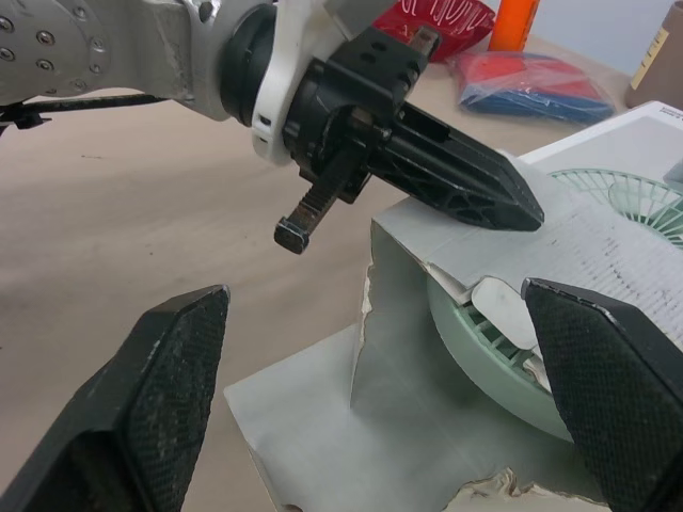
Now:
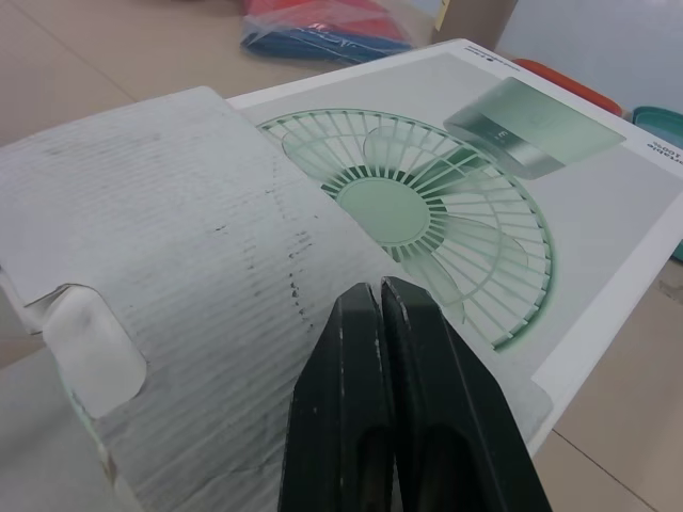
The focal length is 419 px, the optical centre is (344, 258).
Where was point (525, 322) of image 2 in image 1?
out of view
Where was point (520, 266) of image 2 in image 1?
out of view
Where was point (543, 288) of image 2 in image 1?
out of view
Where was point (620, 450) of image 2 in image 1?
out of view
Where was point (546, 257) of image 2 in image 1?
out of view
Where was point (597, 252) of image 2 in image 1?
out of view
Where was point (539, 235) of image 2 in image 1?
out of view
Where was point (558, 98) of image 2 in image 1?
out of view
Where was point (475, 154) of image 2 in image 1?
out of view
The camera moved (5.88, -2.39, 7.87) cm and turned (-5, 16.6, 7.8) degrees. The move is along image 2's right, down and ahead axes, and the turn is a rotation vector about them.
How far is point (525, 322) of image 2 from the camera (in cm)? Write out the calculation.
Same point in image 1: out of view, so can't triangulate
Estimated depth ≈ 11.9 cm
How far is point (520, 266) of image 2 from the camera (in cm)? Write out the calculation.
Same point in image 1: out of view, so can't triangulate
Estimated depth ≈ 13.1 cm
